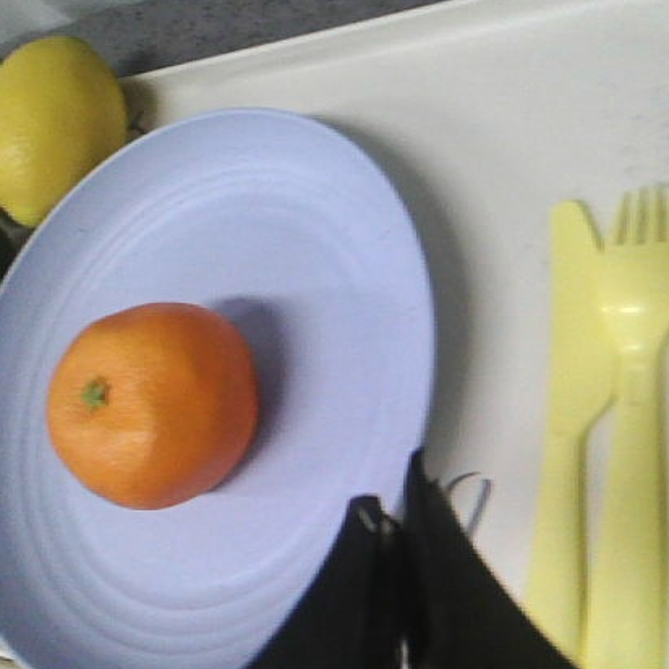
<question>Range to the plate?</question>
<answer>34 cm</answer>
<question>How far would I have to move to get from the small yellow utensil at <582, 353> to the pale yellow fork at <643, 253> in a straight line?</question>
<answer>4 cm</answer>
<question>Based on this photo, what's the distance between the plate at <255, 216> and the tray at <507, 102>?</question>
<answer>12 cm</answer>
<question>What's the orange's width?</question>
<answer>7 cm</answer>
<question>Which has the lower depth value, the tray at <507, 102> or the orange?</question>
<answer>The orange</answer>
